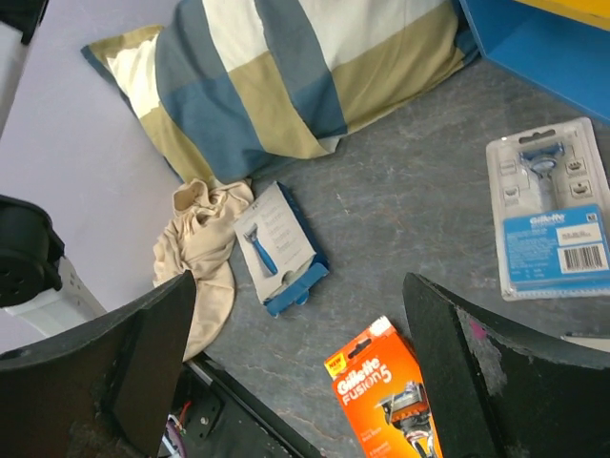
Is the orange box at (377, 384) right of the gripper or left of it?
right
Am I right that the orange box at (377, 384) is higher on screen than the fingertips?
no
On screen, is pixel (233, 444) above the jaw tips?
no
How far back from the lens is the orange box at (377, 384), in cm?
roughly 39.9cm
